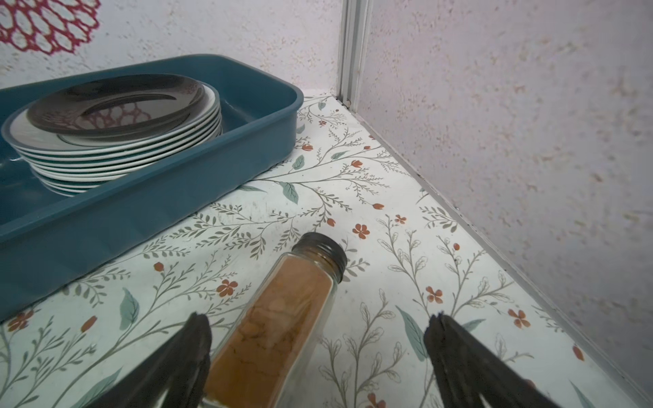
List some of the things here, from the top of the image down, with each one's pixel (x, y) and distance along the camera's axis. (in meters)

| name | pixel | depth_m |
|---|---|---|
| black plate | [130, 103] | 0.260 |
| white plate | [177, 141] | 0.217 |
| blue plastic tray | [204, 155] | 0.193 |
| white plate | [149, 157] | 0.208 |
| white plate | [115, 157] | 0.195 |
| white plate | [124, 168] | 0.204 |
| white plate | [109, 176] | 0.203 |
| white plate | [81, 187] | 0.205 |
| glass spice jar | [266, 351] | 0.117 |

